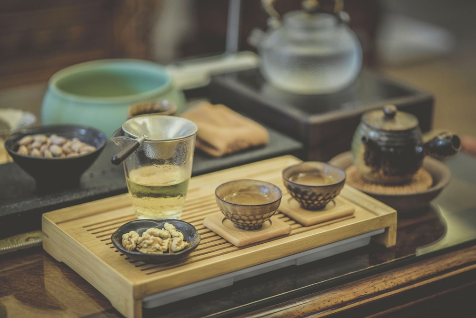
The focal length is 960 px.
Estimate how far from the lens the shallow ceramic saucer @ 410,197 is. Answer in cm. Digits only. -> 108.3
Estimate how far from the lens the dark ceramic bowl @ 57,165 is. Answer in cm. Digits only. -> 104.9
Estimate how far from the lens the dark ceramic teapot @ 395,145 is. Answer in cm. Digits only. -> 109.7
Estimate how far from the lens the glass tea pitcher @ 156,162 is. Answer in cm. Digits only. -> 98.3
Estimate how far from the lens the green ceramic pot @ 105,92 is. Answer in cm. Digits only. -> 132.5
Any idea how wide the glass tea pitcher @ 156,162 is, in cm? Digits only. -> 8.3
